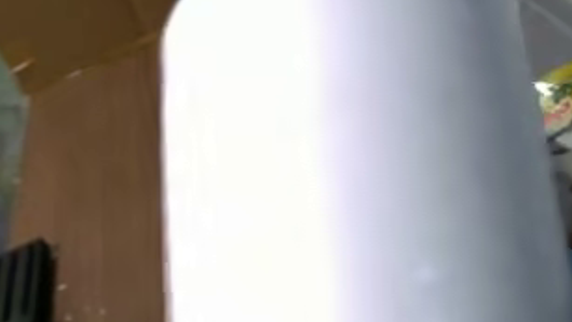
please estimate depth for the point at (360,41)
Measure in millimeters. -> 87
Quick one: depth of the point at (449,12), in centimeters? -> 9.3
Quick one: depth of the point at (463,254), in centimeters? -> 7.8
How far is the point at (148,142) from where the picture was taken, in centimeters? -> 73.3
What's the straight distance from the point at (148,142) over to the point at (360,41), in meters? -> 0.671
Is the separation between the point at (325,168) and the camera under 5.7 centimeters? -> no
